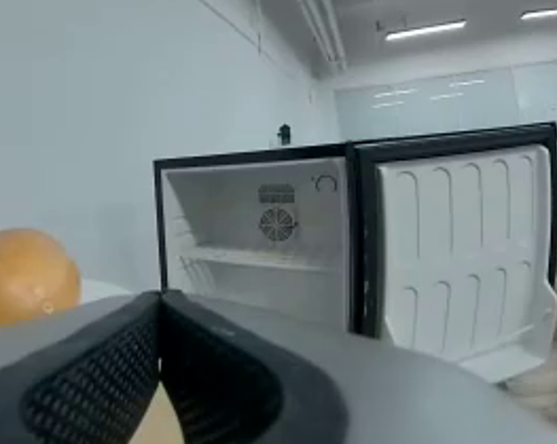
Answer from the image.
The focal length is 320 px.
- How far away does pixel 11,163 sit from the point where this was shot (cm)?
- I'd say 53.3 centimetres.
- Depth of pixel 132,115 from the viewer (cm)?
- I'd estimate 92.2 centimetres.
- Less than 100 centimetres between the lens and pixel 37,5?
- Yep
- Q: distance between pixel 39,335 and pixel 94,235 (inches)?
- That's roughly 33.6 inches.
